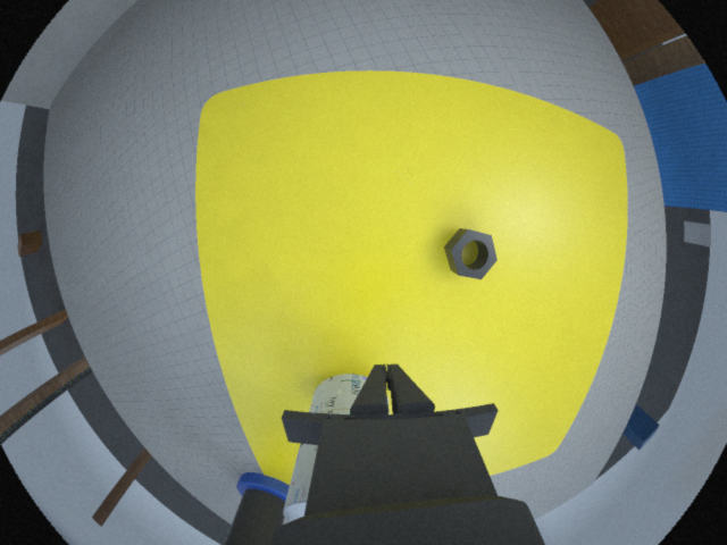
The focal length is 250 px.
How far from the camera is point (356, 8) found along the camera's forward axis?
13.0 centimetres

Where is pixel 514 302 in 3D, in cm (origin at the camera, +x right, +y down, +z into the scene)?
(12.7, 2.5, 18.3)

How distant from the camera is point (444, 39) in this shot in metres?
0.137

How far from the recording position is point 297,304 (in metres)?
0.184

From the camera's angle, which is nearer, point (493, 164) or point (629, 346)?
point (493, 164)

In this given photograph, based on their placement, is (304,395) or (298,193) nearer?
(298,193)

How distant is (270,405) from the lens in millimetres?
206

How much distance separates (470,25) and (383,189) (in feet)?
0.621

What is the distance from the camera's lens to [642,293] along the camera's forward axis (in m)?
0.184

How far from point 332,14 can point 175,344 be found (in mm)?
345

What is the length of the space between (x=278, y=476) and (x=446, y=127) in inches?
16.46

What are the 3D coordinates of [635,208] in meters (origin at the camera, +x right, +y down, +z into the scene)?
(0.325, -0.077, 0.161)

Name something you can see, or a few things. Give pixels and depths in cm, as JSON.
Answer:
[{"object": "nut", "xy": [482, 258], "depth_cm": 16.7}]

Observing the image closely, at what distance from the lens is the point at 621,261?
174 mm

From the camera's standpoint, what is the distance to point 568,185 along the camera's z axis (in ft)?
0.527

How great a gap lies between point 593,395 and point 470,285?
11.75 inches

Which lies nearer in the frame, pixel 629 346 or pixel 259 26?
pixel 259 26

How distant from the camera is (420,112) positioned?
15.3cm
